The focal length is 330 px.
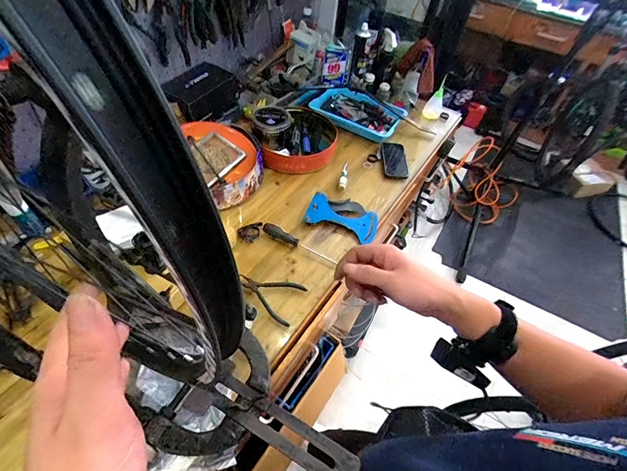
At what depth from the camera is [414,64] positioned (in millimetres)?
1277

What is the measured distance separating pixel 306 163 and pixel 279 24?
0.624m

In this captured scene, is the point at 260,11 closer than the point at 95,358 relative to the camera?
No

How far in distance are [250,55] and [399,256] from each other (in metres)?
1.105

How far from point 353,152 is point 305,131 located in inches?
7.05

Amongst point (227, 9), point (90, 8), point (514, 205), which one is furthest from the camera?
point (514, 205)

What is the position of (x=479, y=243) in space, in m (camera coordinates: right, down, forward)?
(1.056, 0.054, 2.101)

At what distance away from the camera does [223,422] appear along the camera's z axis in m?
0.279

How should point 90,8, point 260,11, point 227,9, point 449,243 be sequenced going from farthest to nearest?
point 449,243, point 260,11, point 227,9, point 90,8

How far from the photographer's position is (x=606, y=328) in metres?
1.959

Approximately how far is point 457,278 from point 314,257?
1.331 meters

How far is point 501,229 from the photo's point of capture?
2199 mm

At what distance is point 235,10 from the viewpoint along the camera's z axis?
42.47 inches

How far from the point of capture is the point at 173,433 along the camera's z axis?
0.270 metres

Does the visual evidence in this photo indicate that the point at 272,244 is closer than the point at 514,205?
Yes

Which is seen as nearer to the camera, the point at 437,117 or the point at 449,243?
the point at 437,117

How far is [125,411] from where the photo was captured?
6.01 inches

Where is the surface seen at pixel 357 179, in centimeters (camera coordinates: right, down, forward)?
(13.9, -17.6, 104.5)

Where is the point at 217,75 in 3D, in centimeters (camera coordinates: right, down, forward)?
(-31.2, -52.2, 108.0)

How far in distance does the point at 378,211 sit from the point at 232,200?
0.454 meters

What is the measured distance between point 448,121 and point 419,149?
1.020 ft

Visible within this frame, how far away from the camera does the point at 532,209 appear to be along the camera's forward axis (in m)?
2.372

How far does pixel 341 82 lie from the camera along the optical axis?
4.236 feet
